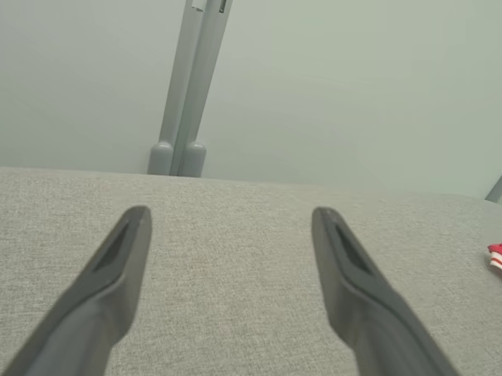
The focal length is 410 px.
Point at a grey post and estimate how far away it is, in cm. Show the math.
Location: (202, 37)
Opposite edges: (177, 38), (220, 47)
Apparent size = √((220 − 177)² + (47 − 38)²) = 44 px
Actual size ≈ 6.9 cm
Depth = focal length × actual size ÷ apparent size = 410 × 6.9 ÷ 44 = 64.3 cm
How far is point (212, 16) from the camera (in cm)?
59.3
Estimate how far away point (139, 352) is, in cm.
20.6
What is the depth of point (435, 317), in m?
0.290
